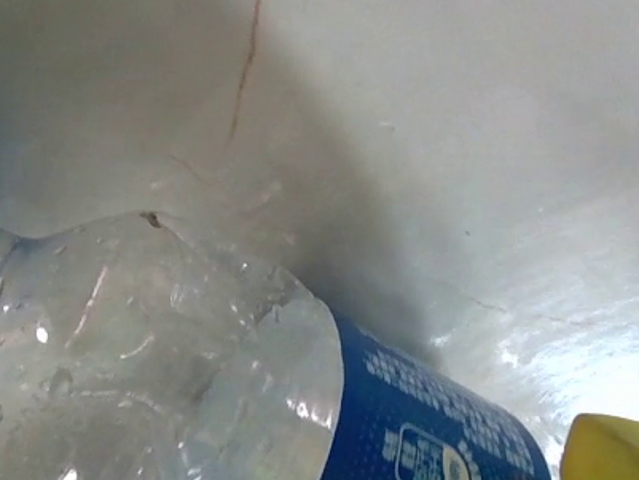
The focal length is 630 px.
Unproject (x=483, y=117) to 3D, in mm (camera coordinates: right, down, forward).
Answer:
(29, -22, 114)

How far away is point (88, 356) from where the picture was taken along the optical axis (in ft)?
0.26

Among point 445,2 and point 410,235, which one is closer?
point 445,2

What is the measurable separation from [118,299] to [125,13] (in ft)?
0.14

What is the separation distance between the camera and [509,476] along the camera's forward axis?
0.313ft

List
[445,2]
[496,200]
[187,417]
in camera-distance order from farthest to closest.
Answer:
1. [496,200]
2. [445,2]
3. [187,417]

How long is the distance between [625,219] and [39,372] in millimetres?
112

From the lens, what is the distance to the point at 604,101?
0.384ft

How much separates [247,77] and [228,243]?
31mm

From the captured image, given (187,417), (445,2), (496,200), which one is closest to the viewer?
(187,417)

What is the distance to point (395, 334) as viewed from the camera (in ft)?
0.44

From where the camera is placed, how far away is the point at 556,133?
0.387 ft

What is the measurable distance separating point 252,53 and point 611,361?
10.7 cm

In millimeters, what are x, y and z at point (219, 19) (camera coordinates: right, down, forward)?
(-16, -35, 96)

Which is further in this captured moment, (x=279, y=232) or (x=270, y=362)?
(x=279, y=232)

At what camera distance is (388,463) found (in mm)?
85

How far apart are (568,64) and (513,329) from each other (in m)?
0.06

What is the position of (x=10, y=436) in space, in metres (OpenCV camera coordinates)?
(-0.039, 0.025, 0.075)

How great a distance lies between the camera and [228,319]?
0.287ft

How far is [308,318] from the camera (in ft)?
0.31

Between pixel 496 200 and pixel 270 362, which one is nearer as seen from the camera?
pixel 270 362

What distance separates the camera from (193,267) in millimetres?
91

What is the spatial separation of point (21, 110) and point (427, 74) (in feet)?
0.22
